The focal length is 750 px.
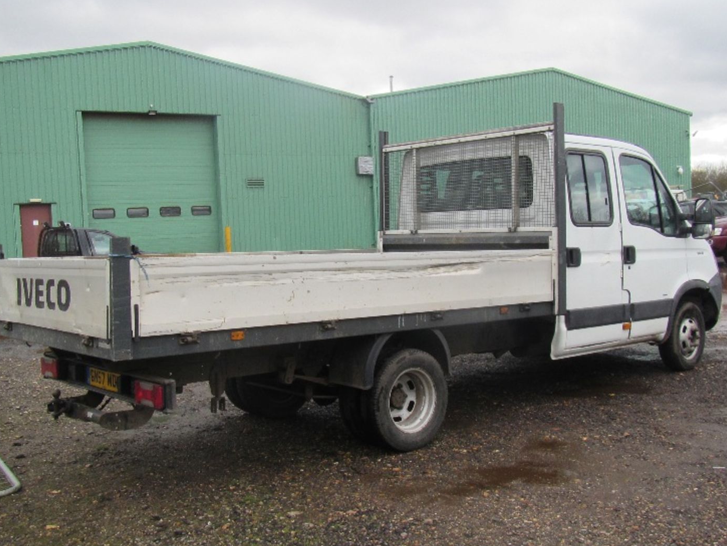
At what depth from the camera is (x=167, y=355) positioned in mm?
4028

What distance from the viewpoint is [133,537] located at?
13.5ft

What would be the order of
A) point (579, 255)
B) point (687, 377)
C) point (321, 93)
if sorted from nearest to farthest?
point (579, 255) → point (687, 377) → point (321, 93)

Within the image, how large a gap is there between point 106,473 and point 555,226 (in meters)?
3.90

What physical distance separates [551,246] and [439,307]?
140cm

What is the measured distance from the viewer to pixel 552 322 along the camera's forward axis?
6339 mm

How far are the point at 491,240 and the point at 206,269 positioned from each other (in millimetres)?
3173

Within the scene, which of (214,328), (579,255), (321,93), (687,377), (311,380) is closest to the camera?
(214,328)

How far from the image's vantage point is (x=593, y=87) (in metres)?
25.8

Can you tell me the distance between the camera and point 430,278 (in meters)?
5.24

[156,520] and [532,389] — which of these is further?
[532,389]

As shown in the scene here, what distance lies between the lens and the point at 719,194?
4631cm

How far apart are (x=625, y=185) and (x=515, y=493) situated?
11.8 ft

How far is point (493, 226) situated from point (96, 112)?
663 inches

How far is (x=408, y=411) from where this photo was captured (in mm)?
5574

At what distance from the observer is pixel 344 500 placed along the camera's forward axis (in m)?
4.57

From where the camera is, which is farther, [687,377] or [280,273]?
[687,377]

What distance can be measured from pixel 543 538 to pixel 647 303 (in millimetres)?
3912

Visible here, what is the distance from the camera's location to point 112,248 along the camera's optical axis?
149 inches

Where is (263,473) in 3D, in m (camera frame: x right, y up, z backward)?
(-0.68, -1.36, -5.11)

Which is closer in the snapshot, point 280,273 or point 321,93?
point 280,273

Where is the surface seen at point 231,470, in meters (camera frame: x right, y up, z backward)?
(-0.91, -1.36, -5.18)

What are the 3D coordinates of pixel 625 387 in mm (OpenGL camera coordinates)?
(2578, -1129, -7377)
